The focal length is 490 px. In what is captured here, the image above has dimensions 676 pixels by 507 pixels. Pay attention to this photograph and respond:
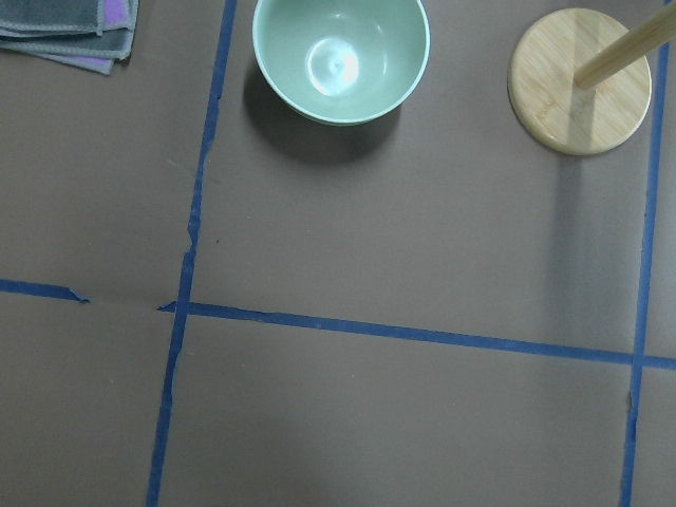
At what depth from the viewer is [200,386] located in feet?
1.303

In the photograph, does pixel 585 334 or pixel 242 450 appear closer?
pixel 242 450

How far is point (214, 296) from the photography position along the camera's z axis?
40.2 centimetres

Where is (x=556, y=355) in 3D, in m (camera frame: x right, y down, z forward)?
(0.190, 0.091, 0.428)

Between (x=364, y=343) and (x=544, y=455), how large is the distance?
0.185m

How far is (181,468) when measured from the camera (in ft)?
1.288

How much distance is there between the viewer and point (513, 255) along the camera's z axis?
0.429 m

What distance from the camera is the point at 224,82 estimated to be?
41.1 cm

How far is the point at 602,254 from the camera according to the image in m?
0.437

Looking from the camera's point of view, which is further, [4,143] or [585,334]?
[585,334]

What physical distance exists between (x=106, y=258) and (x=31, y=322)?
3.00 inches

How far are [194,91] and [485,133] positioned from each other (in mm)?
252

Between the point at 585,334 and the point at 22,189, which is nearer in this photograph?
the point at 22,189

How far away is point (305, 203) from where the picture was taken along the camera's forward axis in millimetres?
413

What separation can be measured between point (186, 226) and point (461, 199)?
0.235 m

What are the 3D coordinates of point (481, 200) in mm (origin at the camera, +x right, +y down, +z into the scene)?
(124, -45, 428)

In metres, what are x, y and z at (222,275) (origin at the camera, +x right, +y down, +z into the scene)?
(-0.097, 0.019, 0.403)

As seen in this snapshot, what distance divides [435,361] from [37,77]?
40.4 centimetres

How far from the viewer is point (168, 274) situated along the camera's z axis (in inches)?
15.71

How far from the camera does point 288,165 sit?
41.3 centimetres

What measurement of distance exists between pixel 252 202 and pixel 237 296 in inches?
3.12
